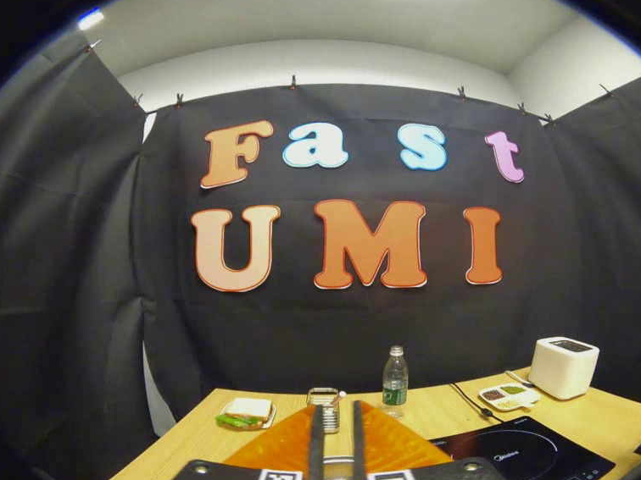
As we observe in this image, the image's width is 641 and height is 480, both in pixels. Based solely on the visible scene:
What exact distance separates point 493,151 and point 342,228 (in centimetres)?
77.7

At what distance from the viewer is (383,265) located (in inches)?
32.93

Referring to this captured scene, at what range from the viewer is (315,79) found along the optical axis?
1.01 m

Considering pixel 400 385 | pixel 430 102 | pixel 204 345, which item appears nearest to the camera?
pixel 400 385

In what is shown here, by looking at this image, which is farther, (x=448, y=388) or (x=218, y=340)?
(x=218, y=340)

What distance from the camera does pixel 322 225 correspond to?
0.86 metres

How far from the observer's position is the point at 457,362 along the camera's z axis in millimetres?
779

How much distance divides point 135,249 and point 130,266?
0.229ft

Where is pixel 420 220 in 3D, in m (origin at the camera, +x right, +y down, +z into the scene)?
(0.329, -0.080, 0.858)

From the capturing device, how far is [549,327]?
0.78 m

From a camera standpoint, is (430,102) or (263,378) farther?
(430,102)

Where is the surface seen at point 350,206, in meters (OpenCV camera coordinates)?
(0.096, -0.125, 0.865)

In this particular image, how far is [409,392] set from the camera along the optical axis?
2.214ft

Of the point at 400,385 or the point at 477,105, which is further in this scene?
the point at 477,105

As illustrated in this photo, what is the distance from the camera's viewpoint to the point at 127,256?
739 millimetres

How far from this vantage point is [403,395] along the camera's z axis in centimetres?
51.7

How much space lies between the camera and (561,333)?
0.77 metres

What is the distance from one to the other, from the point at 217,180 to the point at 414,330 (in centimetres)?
89.4

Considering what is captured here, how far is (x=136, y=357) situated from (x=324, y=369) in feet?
2.07

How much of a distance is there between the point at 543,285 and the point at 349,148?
0.98 meters

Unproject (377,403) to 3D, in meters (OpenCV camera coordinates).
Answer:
(0.158, 0.514, 0.614)

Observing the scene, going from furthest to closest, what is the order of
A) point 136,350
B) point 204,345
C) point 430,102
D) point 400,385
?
point 430,102 > point 204,345 > point 136,350 > point 400,385

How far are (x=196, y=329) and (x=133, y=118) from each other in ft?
3.31
